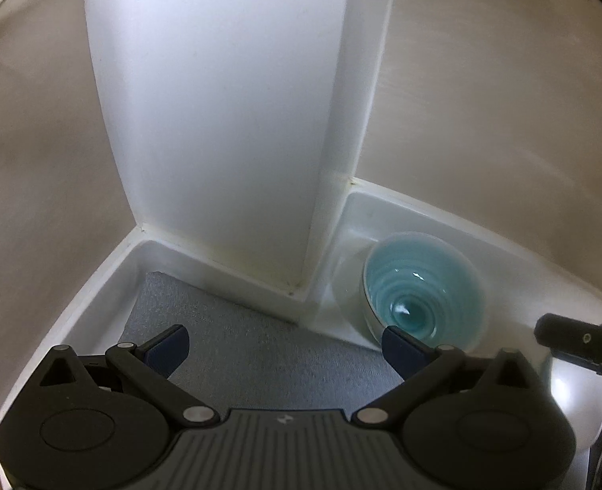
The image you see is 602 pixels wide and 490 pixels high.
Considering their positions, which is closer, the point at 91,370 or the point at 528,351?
the point at 91,370

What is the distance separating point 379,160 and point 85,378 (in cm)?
34.2

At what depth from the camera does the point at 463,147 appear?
28.6 centimetres

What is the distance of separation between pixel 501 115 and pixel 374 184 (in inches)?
6.87

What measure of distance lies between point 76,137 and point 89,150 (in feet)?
0.056

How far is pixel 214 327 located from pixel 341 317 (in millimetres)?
99

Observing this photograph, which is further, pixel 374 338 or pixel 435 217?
pixel 435 217

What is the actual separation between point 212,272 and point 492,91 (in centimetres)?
32.1

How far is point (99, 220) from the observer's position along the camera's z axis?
191 millimetres

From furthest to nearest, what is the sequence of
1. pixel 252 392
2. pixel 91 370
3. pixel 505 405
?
pixel 252 392
pixel 91 370
pixel 505 405

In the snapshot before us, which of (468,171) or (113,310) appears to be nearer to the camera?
(113,310)

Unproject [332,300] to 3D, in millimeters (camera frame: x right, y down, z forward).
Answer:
(25, 44, 233)

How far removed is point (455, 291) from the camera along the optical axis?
236 millimetres

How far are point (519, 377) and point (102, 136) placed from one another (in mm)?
260

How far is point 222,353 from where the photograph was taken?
20.3cm

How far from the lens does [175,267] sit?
0.772 ft

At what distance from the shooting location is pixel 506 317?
23.5cm

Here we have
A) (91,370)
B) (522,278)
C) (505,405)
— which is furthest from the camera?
(522,278)

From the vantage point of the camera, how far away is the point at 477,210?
0.328 metres

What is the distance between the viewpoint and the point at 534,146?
24.1cm

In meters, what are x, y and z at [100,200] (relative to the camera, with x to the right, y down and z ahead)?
(-0.151, -0.037, 0.186)

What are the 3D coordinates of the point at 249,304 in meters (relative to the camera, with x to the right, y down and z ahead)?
(-0.040, 0.046, 0.227)

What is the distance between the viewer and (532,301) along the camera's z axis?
24.9 cm
